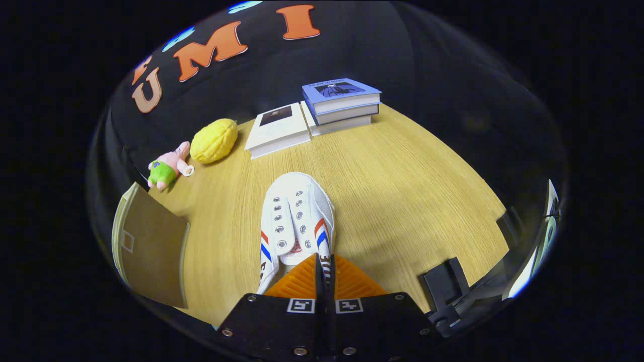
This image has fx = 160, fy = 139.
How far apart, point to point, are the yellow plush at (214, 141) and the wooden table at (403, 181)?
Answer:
Roughly 45.6 cm.
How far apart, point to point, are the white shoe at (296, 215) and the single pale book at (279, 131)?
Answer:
Roughly 29.0 cm.
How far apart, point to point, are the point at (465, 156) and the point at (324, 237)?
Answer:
Roughly 85.6 cm.
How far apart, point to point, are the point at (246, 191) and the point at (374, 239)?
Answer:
Roughly 25.1 cm.
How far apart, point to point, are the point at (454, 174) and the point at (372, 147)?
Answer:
Roughly 16.6 cm.
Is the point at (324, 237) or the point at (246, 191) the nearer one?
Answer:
It's the point at (324, 237).
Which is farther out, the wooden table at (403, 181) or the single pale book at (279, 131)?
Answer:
The single pale book is further away.
